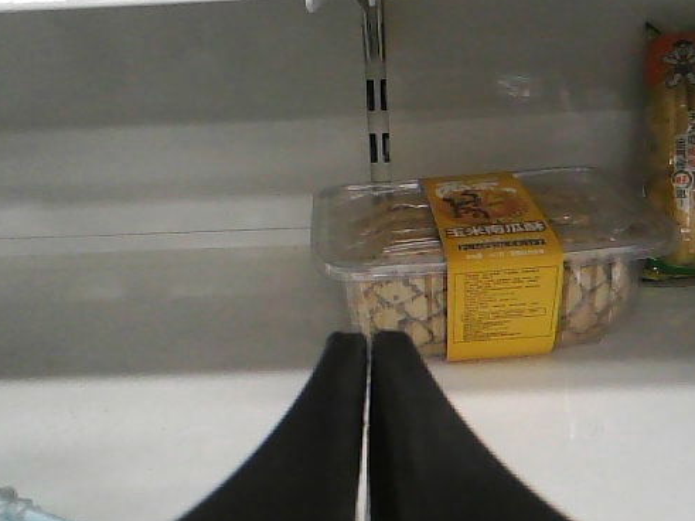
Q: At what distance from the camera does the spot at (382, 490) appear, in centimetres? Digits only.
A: 8.9
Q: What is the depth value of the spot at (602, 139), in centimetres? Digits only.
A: 60.3
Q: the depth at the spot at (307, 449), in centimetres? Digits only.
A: 8.1
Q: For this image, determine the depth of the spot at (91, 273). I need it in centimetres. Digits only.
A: 65.1
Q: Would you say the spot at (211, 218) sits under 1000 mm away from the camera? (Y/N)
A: Y.
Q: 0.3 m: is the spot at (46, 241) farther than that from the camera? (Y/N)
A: Y.
